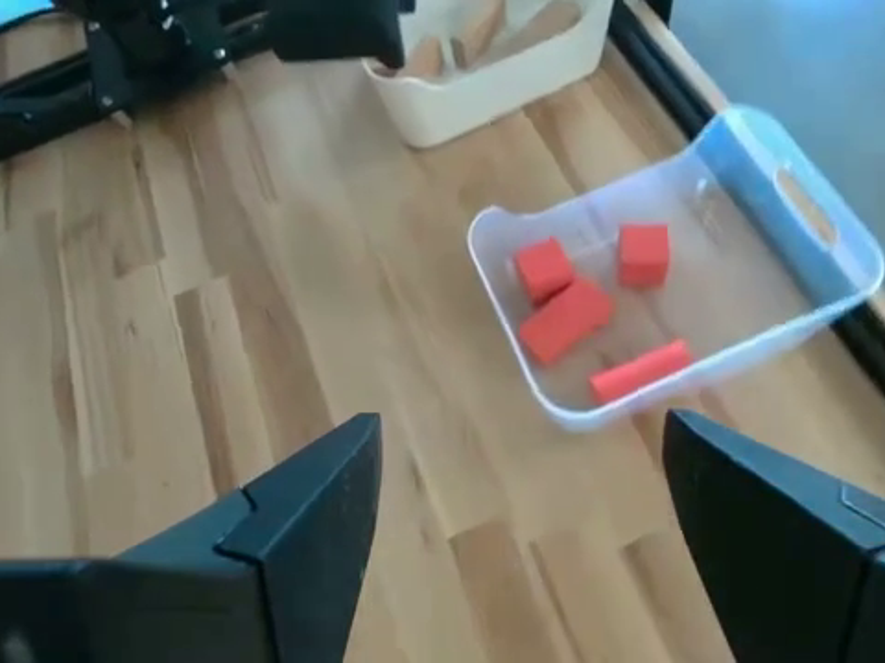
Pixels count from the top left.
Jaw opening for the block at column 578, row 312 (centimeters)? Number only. 3.4
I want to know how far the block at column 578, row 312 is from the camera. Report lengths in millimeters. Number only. 392
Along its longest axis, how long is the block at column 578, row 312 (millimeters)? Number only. 62
